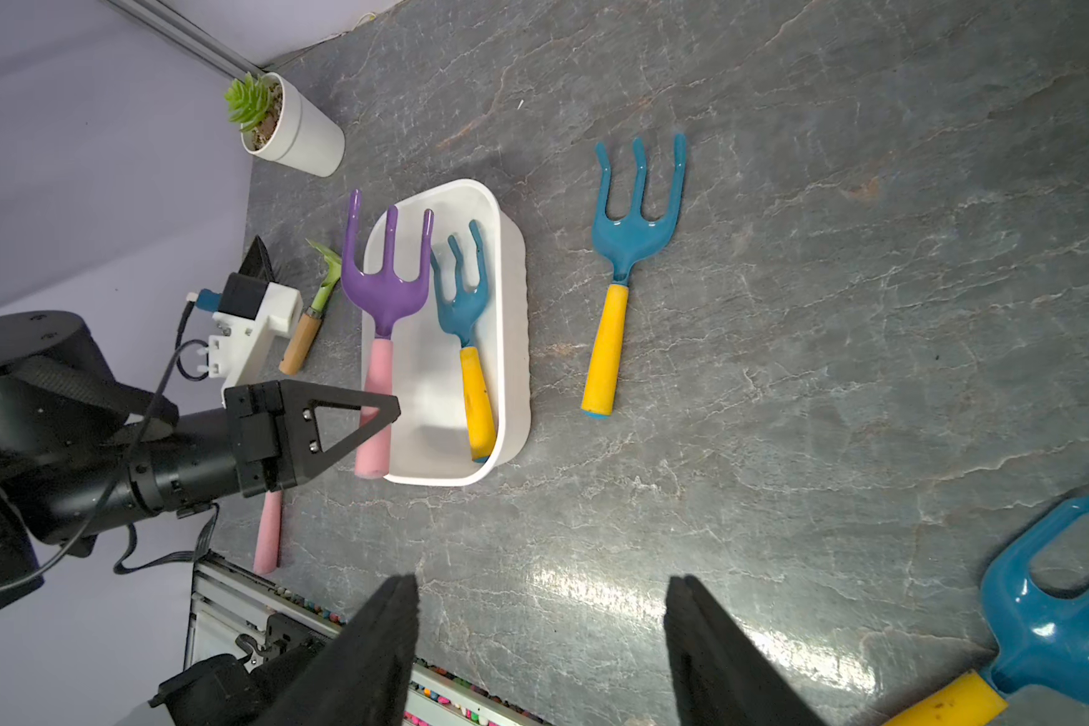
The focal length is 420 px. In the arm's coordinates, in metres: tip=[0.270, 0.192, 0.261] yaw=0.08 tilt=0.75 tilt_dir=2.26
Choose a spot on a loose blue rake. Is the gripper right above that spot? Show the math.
Loose blue rake: pixel (632, 226)
Going straight down, the gripper lands at: (696, 480)
Offset right in the picture ≈ -0.041 m
Offset up in the picture ≈ 0.189 m
Picture right, in the arm's axes = (cos(yaw), sin(yaw)) = (cos(0.08), sin(0.08)) = (0.997, 0.080)
Picture up, in the arm's axes = (-sin(yaw), cos(yaw)) = (-0.080, 0.997)
Move = offset right * picture right + offset up * picture up = -0.041 * (0.997, 0.080) + 0.189 * (-0.080, 0.997) = (-0.056, 0.185) m
Goal = tip + move = (0.270, 0.192) + (-0.056, 0.185) = (0.214, 0.377) m
Length of the move = sqrt((-0.056)^2 + 0.185^2) = 0.193 m
Lined up (within 0.02 m)? 0.193 >= 0.02, so no
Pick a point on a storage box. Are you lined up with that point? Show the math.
Storage box: pixel (519, 363)
Going straight down, the gripper lands at: (696, 480)
Offset right in the picture ≈ -0.134 m
Offset up in the picture ≈ 0.085 m
Picture right, in the arm's axes = (cos(yaw), sin(yaw)) = (cos(0.08), sin(0.08)) = (0.997, 0.080)
Picture up, in the arm's axes = (-sin(yaw), cos(yaw)) = (-0.080, 0.997)
Move = offset right * picture right + offset up * picture up = -0.134 * (0.997, 0.080) + 0.085 * (-0.080, 0.997) = (-0.140, 0.074) m
Goal = tip + move = (0.270, 0.192) + (-0.140, 0.074) = (0.130, 0.266) m
Length of the move = sqrt((-0.140)^2 + 0.074^2) = 0.158 m
Lined up (within 0.02 m)? 0.158 >= 0.02, so no
